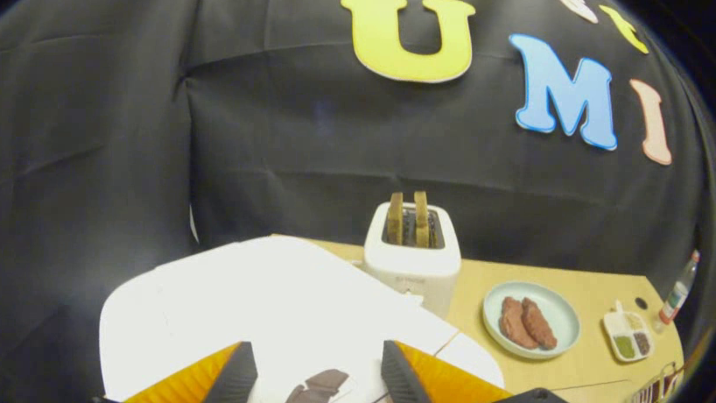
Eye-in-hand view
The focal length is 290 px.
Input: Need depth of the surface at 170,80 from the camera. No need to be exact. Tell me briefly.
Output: 0.66 m or so.
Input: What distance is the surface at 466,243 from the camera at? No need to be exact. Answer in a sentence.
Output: I'd estimate 0.70 m.
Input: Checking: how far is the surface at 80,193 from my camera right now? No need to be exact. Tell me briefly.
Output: 0.44 m, roughly.
